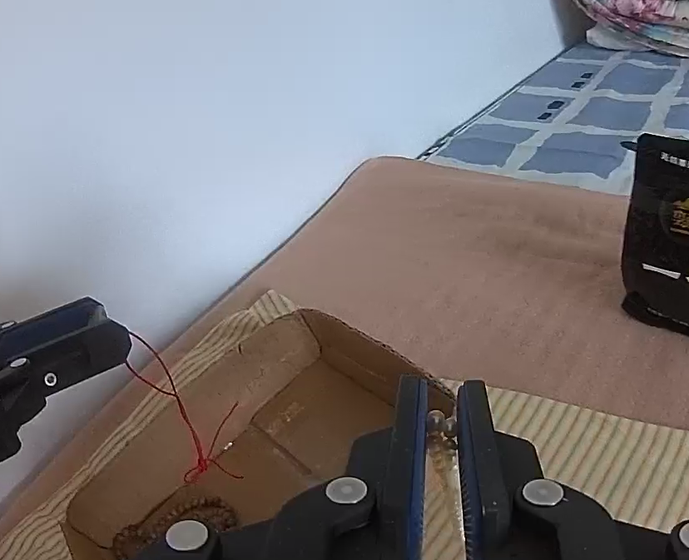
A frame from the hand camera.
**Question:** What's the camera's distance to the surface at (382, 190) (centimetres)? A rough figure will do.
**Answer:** 63 cm

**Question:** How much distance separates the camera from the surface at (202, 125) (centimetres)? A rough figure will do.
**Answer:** 51 cm

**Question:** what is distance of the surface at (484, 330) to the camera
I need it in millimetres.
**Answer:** 416 mm

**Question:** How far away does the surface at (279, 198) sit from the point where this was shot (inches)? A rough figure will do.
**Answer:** 24 in

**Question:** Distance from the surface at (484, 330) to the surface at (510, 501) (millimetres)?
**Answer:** 351 mm

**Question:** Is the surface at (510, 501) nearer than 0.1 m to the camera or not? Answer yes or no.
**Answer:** yes

